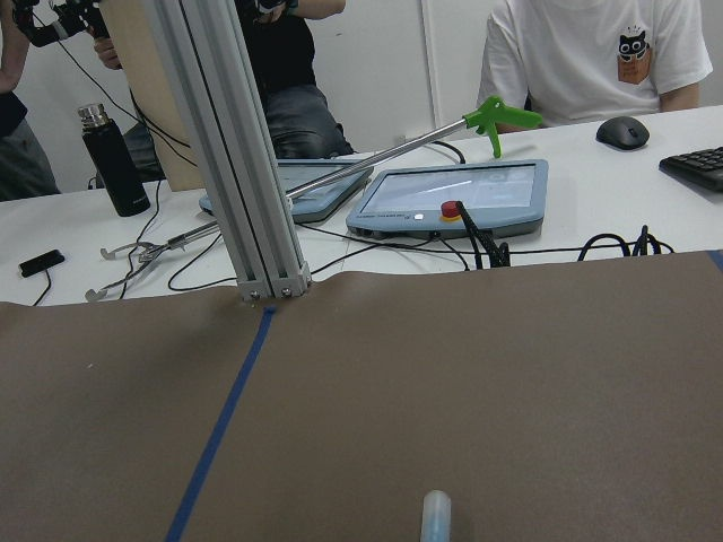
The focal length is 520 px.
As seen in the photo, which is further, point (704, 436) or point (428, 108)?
point (428, 108)

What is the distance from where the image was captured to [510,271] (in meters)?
0.49

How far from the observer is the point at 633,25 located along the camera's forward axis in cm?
118.8

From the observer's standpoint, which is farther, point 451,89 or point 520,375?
point 451,89

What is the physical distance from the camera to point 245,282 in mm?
510

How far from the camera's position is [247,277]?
50.9 centimetres

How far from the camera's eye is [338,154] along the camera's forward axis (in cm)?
122.3

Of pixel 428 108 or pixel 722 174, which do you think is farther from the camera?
pixel 428 108

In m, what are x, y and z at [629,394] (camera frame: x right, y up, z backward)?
(0.178, -0.083, -0.345)

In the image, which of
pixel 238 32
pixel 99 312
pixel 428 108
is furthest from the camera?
pixel 428 108

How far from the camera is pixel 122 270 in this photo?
2.912 feet

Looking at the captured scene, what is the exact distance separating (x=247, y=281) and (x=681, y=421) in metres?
0.37

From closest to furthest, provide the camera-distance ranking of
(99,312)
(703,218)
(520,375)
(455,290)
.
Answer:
1. (520,375)
2. (455,290)
3. (99,312)
4. (703,218)

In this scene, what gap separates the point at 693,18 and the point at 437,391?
1.23 metres

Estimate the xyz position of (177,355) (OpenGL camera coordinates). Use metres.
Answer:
(-0.168, -0.079, -0.476)

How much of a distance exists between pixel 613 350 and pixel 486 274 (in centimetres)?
14.1

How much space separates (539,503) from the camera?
0.29m

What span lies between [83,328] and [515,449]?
0.45 metres

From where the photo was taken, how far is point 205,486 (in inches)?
13.66

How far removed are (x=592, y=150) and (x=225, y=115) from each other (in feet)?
2.48

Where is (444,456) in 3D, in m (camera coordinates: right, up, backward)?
(0.053, -0.119, -0.331)

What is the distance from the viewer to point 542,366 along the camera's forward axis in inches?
15.02

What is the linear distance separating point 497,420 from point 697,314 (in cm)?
18.5
